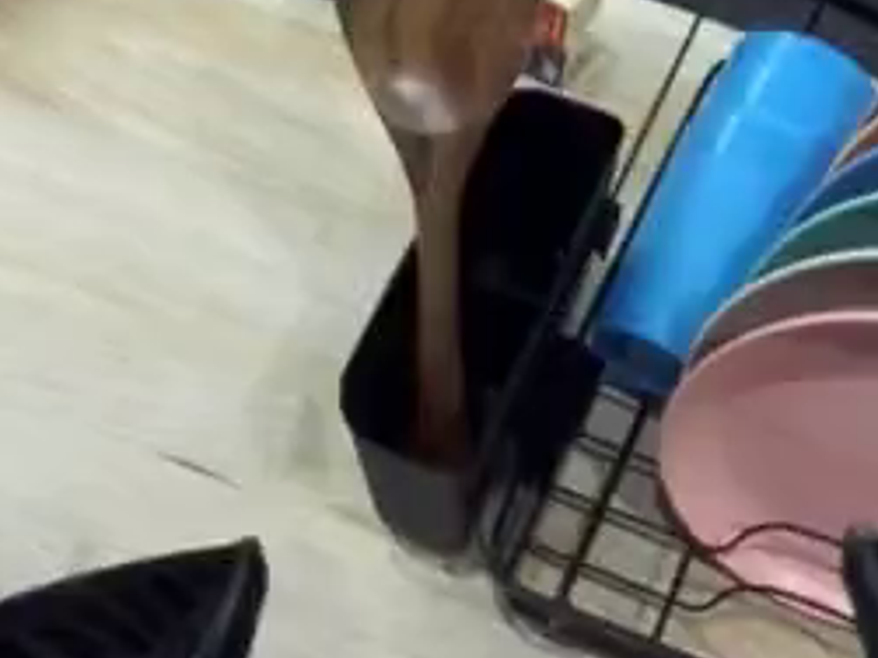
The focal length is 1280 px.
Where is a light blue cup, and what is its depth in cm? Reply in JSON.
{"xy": [788, 96], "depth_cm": 52.6}
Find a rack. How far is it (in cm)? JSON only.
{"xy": [617, 589], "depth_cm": 53.7}
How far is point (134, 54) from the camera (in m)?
0.604
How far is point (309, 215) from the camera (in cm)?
58.5
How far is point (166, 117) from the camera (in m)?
0.594
